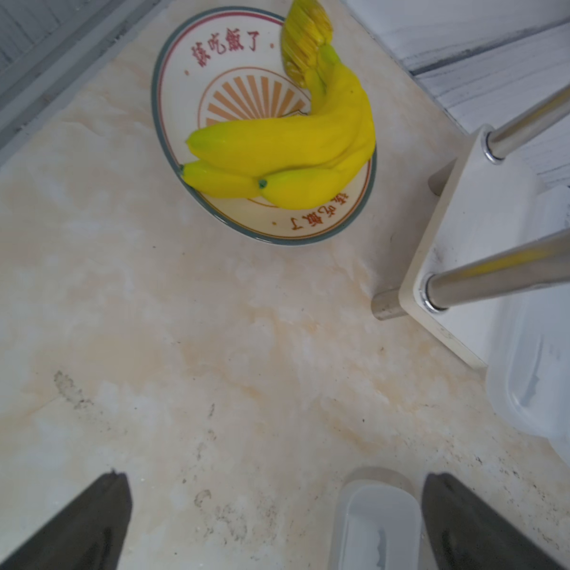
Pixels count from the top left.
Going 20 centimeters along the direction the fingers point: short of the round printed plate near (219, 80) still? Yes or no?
yes
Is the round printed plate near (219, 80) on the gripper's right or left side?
Left, that's it.
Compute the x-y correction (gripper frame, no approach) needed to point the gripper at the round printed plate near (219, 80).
Go 4.0 centimeters left and 12.3 centimeters up.
